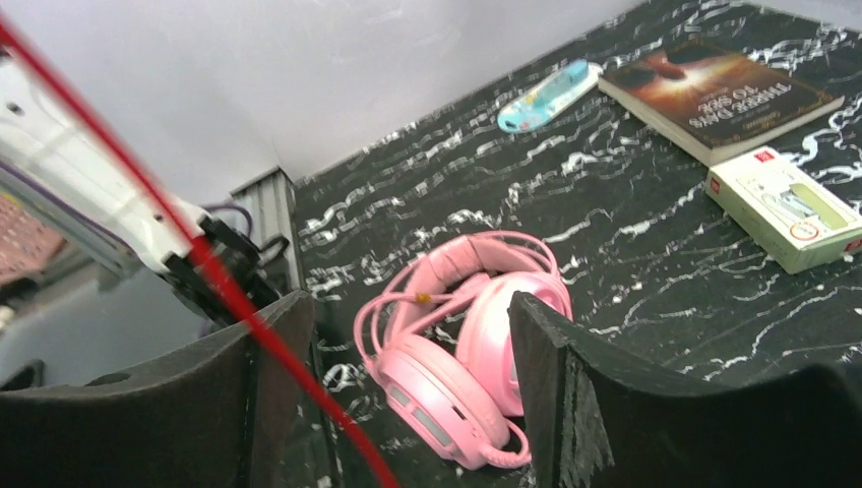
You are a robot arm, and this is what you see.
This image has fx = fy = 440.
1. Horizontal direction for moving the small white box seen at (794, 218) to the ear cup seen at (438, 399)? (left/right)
left
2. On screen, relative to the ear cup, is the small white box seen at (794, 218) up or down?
up
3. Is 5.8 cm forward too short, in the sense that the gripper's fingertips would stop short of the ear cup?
no
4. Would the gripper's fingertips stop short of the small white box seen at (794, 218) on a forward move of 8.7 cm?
yes
